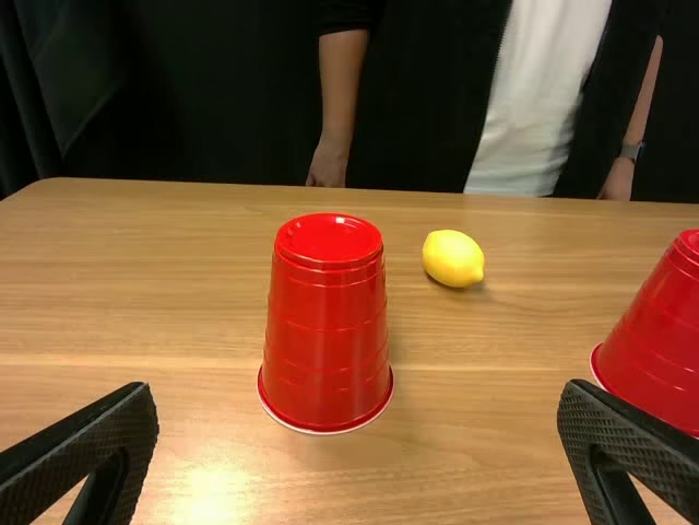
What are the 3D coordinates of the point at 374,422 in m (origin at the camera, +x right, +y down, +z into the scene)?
(0.013, 0.103, 0.271)

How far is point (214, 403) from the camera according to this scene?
0.277 meters

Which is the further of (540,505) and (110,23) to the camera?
(110,23)

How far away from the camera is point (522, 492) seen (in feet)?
0.773

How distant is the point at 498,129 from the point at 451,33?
0.495ft

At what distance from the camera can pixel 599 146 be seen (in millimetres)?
650

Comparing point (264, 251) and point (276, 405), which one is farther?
point (264, 251)

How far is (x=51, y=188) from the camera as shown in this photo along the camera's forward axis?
1.836ft

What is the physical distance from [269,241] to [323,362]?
9.96 inches

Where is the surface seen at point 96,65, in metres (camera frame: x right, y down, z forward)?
(-0.349, -0.266, 0.574)

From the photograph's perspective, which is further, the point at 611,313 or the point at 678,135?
the point at 678,135

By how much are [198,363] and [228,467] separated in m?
0.089

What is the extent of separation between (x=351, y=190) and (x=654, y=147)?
486 millimetres

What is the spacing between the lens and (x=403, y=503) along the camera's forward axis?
0.227m

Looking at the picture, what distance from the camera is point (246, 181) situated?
0.688 meters

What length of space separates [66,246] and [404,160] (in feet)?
1.511

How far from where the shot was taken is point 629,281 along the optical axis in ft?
1.443

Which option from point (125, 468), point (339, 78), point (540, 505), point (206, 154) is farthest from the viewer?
point (206, 154)

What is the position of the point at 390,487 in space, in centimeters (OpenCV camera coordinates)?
(2.1, 12.5, 23.4)

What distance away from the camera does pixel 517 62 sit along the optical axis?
0.583 metres

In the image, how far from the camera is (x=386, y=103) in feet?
2.069

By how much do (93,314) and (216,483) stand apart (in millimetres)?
196

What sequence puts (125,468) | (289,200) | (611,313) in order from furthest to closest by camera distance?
(289,200)
(611,313)
(125,468)
